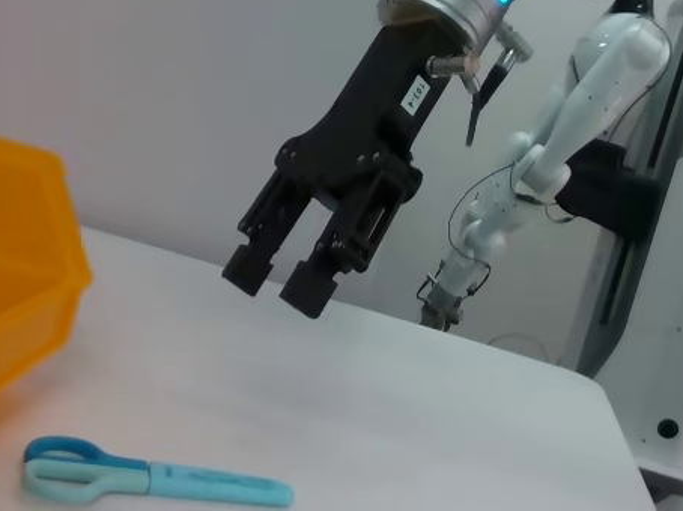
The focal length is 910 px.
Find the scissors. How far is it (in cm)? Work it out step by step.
Pixel: (149, 480)
Edge pixels: (25, 467), (291, 489)
Size in the image = √((291 - 25)² + (489 - 467)²) = 267 px
Physical size ≈ 12.1 cm
Distance = focal length · physical size / size in the image = 910 · 12.1 / 267 = 41.2 cm
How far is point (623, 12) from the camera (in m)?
2.00
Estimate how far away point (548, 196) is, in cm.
187.6
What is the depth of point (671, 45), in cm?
200.2
